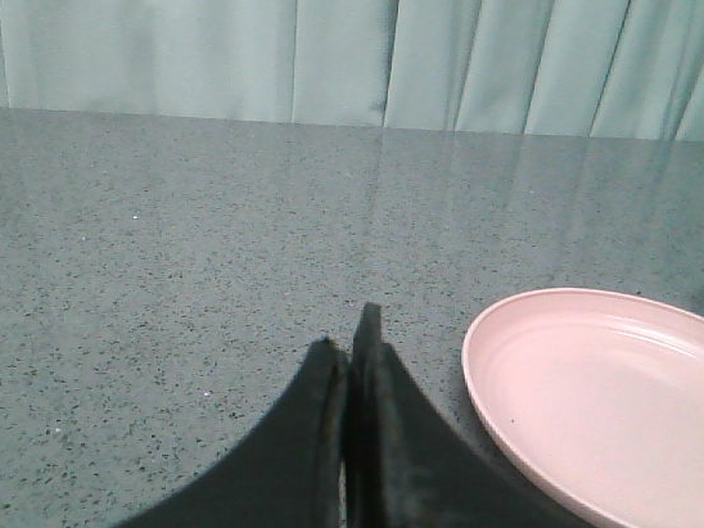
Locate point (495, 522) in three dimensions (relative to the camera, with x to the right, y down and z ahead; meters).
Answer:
(0.014, 0.026, 0.064)

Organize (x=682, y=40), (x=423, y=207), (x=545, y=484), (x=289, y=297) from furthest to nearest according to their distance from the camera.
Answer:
(x=682, y=40) > (x=423, y=207) > (x=289, y=297) > (x=545, y=484)

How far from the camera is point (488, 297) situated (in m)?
0.45

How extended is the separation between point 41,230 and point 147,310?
0.14m

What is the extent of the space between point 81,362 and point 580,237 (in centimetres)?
41.0

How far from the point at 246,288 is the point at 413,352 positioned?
0.412 ft

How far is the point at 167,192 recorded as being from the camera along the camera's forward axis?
562 mm

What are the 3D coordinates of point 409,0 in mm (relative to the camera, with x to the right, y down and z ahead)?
(66, -303, 719)

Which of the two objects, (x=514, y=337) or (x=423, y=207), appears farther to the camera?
(x=423, y=207)

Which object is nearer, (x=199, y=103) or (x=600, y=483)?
(x=600, y=483)

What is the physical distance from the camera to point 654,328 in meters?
0.41

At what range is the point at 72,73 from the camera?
71.8 cm

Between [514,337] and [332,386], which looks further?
[514,337]

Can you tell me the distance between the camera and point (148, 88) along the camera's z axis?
739mm

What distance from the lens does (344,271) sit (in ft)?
1.52

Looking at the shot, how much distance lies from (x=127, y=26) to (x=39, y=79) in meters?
0.12

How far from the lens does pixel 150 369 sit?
1.156ft

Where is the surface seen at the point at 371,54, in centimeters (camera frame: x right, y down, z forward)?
(2.4, -25.2, 75.1)

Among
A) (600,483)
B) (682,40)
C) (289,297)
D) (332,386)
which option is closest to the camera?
(332,386)

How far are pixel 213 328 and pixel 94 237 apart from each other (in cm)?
15.2

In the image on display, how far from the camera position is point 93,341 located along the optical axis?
0.37m

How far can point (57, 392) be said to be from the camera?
1.084 feet

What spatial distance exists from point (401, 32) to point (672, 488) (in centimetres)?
58.2
